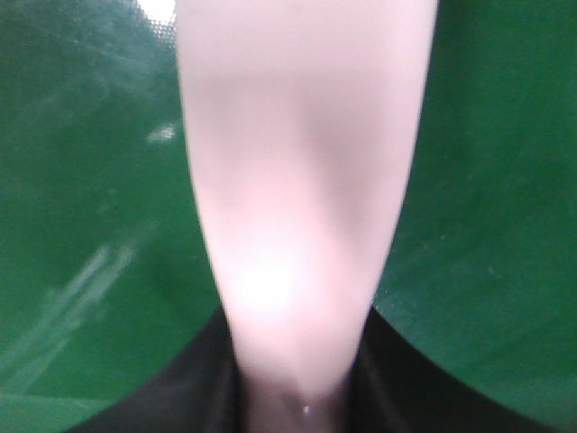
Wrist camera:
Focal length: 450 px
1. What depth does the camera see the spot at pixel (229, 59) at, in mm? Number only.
77
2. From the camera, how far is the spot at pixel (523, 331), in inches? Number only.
7.0
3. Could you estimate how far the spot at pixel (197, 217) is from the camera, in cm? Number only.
15.6
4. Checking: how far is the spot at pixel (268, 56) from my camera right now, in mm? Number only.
76
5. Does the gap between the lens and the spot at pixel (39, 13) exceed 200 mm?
no
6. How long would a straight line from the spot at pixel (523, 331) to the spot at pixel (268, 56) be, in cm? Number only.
15.9
